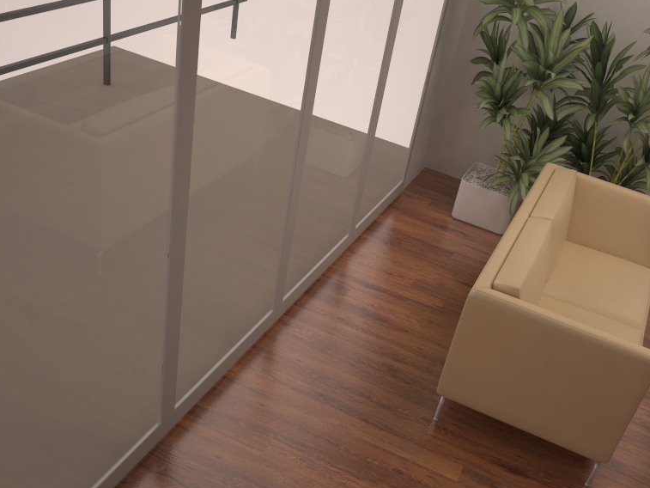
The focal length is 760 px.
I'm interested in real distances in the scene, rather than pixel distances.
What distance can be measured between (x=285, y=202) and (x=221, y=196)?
688 millimetres

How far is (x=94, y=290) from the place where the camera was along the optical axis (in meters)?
2.47

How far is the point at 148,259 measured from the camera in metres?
2.71

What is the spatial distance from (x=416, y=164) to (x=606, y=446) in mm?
3129

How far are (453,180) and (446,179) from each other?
7 cm

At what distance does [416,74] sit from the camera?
506cm

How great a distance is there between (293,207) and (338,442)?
3.85ft

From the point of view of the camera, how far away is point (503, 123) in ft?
16.8

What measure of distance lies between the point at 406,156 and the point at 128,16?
11.9 feet

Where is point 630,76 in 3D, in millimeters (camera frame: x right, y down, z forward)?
(2169, -1183, 5369)

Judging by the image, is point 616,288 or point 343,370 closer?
point 343,370

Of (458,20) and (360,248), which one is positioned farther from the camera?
(458,20)

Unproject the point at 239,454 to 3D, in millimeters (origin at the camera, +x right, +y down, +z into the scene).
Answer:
(-380, 941, 3350)

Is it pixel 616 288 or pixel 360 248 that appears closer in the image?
pixel 616 288

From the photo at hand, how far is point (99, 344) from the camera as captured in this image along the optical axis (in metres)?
2.61

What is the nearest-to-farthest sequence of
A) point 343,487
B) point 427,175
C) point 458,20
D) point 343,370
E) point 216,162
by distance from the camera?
point 216,162 → point 343,487 → point 343,370 → point 458,20 → point 427,175

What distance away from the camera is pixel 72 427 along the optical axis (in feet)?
8.64

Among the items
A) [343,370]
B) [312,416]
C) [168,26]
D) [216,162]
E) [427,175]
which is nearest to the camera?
[168,26]

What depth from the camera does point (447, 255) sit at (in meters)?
5.15

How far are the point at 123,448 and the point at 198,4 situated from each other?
1.73m

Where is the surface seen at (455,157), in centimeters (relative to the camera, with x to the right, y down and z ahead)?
(107, -70, 619)

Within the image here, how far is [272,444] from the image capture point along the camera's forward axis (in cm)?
343

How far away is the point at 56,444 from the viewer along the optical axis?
257 centimetres
